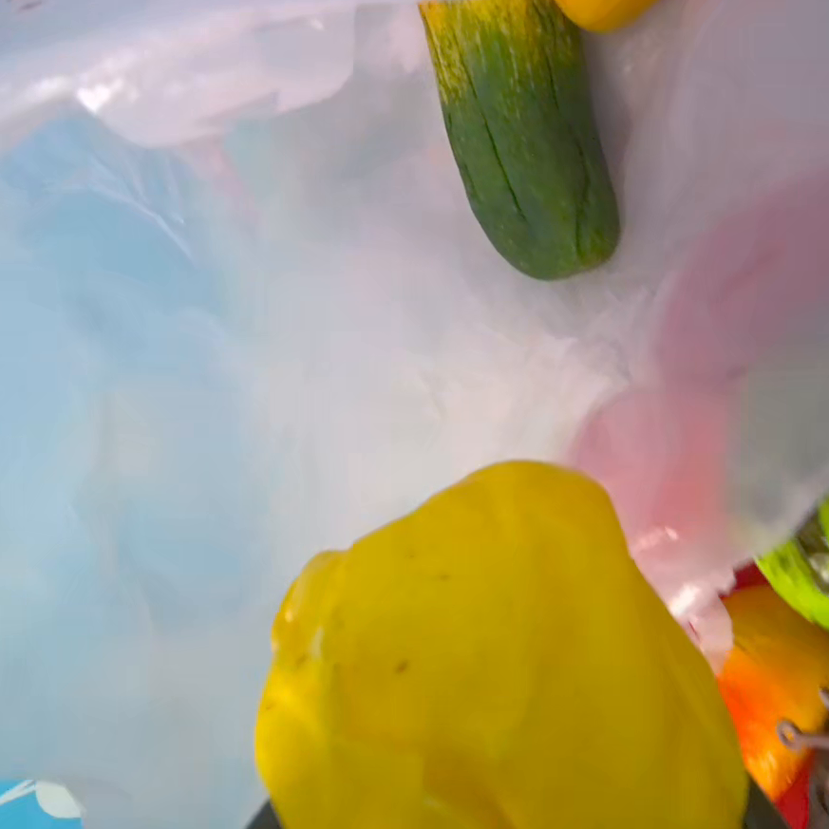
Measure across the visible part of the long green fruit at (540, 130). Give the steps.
Physical size ~ 4.5 cm
Edges: (451, 149), (594, 119)
Size in the image = sqrt((594 - 451)**2 + (149 - 119)**2) = 146 px
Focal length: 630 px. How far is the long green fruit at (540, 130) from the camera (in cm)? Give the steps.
Distance = focal length * physical size / size in the image = 630 * 4.5 / 146 = 19.4 cm
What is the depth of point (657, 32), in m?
0.187
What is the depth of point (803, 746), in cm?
15.8
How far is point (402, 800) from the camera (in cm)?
6.9
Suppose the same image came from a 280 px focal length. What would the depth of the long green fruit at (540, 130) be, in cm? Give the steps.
Distance = focal length * physical size / size in the image = 280 * 4.5 / 146 = 8.6 cm
